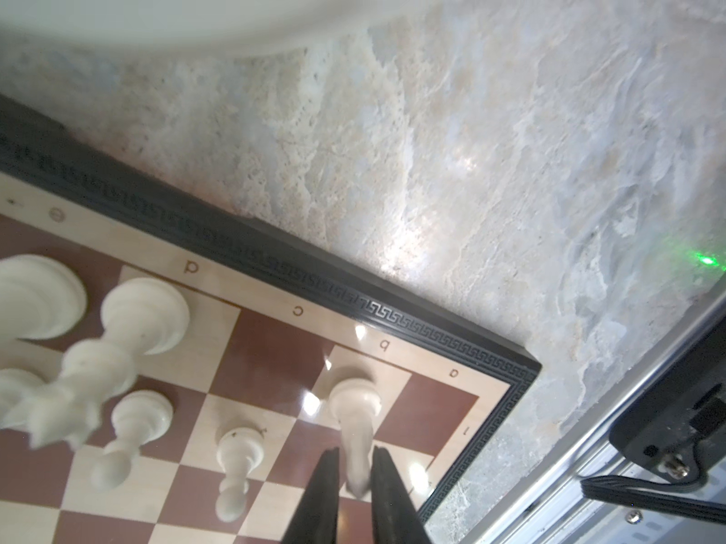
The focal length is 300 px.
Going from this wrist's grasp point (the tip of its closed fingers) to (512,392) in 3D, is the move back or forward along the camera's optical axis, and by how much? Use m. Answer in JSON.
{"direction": "forward", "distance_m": 0.030}

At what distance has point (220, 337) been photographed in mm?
89

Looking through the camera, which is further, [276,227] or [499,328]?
[499,328]

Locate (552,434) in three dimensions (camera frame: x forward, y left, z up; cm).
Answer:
(15.7, -9.9, -7.9)

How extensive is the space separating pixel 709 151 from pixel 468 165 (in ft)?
0.301

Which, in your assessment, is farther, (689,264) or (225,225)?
(689,264)

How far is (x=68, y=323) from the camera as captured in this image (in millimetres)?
75

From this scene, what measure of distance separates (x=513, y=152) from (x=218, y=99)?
3.56 inches

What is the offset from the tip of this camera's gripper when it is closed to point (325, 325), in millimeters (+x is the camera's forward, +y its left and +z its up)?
(4, 9, 40)

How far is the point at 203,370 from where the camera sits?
0.092 metres

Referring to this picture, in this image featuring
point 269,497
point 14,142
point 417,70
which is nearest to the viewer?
point 14,142

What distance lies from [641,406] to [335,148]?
18.5cm

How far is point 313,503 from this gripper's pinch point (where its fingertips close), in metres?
0.027

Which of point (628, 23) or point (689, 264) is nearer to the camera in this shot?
point (628, 23)

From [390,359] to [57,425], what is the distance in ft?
0.272

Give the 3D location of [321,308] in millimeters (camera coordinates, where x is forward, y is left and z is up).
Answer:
(93, 13, -11)

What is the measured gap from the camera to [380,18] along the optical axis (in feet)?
0.276

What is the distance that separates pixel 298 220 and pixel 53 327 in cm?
6.8

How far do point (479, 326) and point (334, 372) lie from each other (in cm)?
6.1

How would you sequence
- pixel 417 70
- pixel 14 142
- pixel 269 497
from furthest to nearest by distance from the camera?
1. pixel 269 497
2. pixel 417 70
3. pixel 14 142

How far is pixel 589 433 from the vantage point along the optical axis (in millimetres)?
157

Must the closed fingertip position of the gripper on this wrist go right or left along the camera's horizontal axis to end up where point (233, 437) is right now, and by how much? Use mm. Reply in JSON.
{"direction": "left", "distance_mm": 41}

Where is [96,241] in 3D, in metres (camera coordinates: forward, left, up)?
(0.075, 0.067, 0.007)

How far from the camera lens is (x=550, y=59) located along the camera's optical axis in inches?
3.76

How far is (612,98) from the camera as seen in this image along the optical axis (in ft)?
0.337

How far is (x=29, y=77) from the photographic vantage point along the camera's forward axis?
0.244 ft

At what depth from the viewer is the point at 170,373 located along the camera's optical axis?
9.0 centimetres
